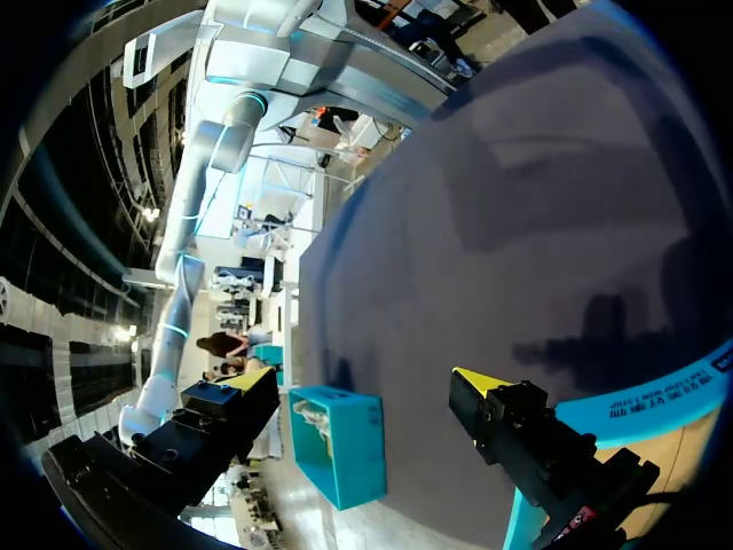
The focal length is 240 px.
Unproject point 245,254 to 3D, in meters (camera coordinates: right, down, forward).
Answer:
(-2.296, -0.499, 4.288)

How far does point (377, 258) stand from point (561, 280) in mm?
454

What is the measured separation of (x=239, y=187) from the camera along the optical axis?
6.167 ft

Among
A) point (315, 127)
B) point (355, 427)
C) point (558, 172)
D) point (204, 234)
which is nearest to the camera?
point (558, 172)

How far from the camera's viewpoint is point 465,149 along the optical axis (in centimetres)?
40.0

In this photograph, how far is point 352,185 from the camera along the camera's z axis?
260.4 cm

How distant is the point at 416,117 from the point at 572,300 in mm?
848

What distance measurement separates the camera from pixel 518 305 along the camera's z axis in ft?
0.983

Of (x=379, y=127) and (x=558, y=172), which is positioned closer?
(x=558, y=172)

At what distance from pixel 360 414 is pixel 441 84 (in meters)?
1.123

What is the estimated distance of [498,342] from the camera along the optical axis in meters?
0.319

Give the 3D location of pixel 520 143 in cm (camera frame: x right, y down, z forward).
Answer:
(26.2, -23.0, 29.5)

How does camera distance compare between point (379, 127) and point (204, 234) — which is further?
point (379, 127)

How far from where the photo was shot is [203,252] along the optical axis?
4167 mm

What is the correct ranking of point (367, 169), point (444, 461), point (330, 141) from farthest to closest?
point (330, 141) → point (367, 169) → point (444, 461)

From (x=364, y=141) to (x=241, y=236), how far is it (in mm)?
2650

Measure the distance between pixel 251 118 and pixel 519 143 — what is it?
0.671 meters

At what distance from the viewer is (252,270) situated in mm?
4164

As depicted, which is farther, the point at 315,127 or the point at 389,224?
the point at 315,127

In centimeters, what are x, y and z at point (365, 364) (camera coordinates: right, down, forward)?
(0.5, 22.4, 61.9)

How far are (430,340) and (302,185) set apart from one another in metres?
3.616

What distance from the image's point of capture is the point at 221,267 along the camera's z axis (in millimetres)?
3805

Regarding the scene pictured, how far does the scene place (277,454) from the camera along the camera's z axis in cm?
48.2
